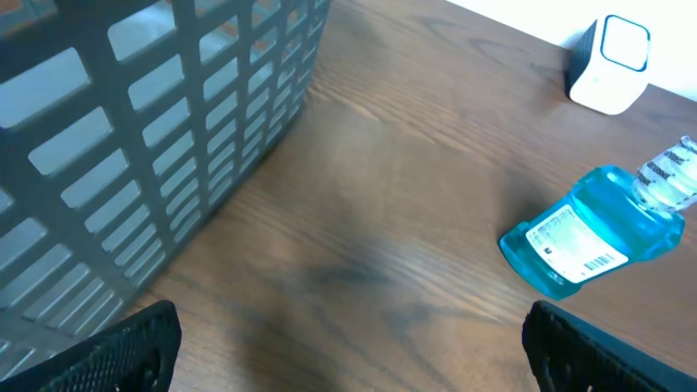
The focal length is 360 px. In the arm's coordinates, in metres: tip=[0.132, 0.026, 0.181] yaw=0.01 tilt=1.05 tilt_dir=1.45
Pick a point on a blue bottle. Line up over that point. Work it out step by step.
Blue bottle: pixel (594, 230)
Going straight down, the gripper lands at: (288, 387)
Offset right in the image: about 0.211 m
Offset up in the image: about 0.101 m
Image right, in the arm's axes = (cos(yaw), sin(yaw)) = (cos(0.01), sin(0.01)) = (1.000, 0.010)
Image up, in the arm's axes = (-sin(yaw), cos(yaw)) = (-0.010, 1.000)
Move = offset right * image right + offset up * image up = 0.211 * (1.000, 0.010) + 0.101 * (-0.010, 1.000) = (0.210, 0.103) m
New position = tip + move = (0.132, 0.026) + (0.210, 0.103) = (0.342, 0.129) m
Length of the move = sqrt(0.210^2 + 0.103^2) = 0.234 m
Lined up before the move (within 0.02 m)? 0.234 >= 0.02, so no
